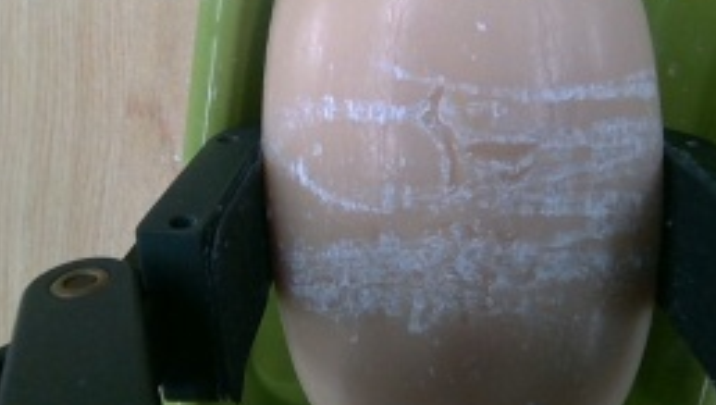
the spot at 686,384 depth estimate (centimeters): 8.9
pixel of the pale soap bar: 459,170
